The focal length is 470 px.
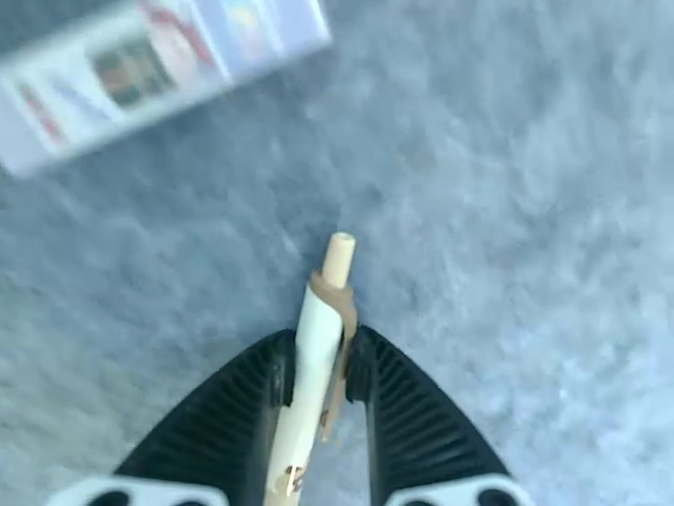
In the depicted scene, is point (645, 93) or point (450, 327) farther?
point (450, 327)

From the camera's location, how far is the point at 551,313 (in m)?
0.115

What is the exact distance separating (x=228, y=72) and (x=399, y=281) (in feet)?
0.191

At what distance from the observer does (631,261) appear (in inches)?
4.26

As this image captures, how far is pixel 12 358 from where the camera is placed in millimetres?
114

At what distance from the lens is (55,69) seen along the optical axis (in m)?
0.070

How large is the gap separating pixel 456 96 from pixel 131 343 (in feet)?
0.300

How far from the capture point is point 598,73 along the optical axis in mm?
87

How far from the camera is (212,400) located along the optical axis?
3.68 inches

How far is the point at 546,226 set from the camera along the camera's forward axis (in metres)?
0.103

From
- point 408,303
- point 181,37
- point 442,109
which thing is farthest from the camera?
point 408,303

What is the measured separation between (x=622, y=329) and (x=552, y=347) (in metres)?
0.017

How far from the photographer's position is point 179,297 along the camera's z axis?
108 mm

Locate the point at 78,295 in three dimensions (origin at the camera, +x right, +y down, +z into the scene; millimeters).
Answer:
(-61, 9, 107)

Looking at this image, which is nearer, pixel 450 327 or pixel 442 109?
pixel 442 109

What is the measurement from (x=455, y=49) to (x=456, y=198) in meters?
0.029

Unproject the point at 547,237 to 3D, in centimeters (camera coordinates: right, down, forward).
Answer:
(4.3, -0.3, 10.4)
